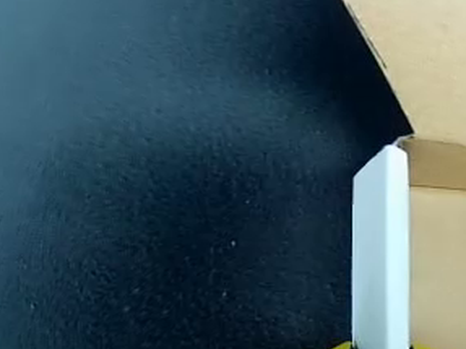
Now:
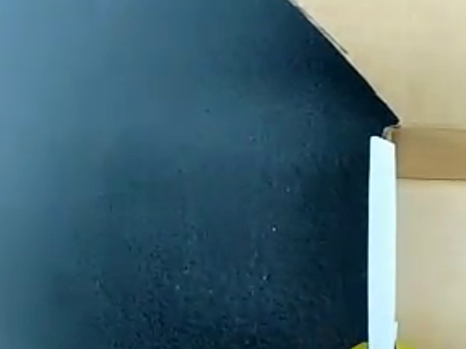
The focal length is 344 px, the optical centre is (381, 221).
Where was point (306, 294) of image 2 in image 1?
[270, 310]
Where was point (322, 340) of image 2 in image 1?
out of view
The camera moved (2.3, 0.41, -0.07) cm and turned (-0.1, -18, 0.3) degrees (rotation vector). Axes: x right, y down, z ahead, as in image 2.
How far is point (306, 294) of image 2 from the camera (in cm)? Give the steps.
Same point in image 1: (270, 310)
Lens distortion: too large to triangulate
Estimated depth ≈ 10.9 cm
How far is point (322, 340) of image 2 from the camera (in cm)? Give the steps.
Same point in image 1: out of view, so can't triangulate
Estimated depth ≈ 10.8 cm
